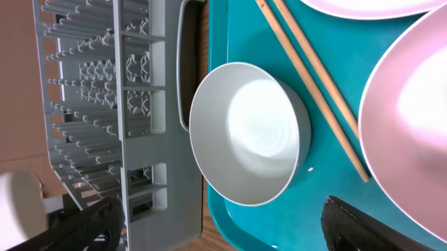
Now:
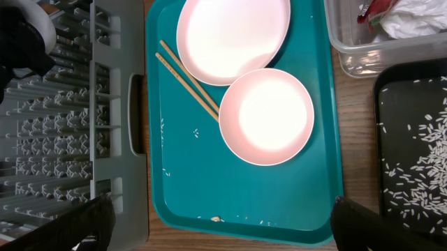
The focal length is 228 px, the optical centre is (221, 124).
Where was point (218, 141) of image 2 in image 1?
[330, 137]
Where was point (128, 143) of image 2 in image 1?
[177, 114]
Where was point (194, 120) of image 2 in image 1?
hidden
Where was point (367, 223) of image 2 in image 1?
on the gripper
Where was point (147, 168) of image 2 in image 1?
hidden
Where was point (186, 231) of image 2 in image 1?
out of view
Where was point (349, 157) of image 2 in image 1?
out of view
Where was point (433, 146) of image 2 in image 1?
out of view
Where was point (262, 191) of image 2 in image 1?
out of view
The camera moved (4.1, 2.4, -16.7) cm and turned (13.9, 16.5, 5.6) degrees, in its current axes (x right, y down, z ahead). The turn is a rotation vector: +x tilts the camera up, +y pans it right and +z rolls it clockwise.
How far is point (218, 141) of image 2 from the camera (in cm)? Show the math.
In image 1: (330, 137)
Lens distortion: small
Corrected for the turn = (330, 137) rotated by (-13.9, -16.5, -5.6) degrees = (263, 184)
Shift in x = 263 − 218 = 45 px
Pixels from centre = 263 − 221 = 42 px
Depth = (focal length × move right − pixels from centre × move ahead) / shift = (228 × 4.1 − 42 × (-16.7)) / 45 = (934.8 − (-701.4)) / 45 = 1636.2 / 45 = 36.4 cm
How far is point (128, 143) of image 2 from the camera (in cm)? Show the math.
In image 1: (177, 114)
Lens distortion: small
Corrected for the turn = (177, 114) rotated by (-13.9, -16.5, -5.6) degrees = (103, 181)
Shift in y = 181 − 143 = 38 px
Pixels from centre = 181 − 124 = 57 px
Depth = (focal length × move down − pixels from centre × move ahead) / shift = (228 × 2.4 − 57 × (-16.7)) / 38 = (547.2 − (-951.9)) / 38 = 1499.1 / 38 = 39.4 cm
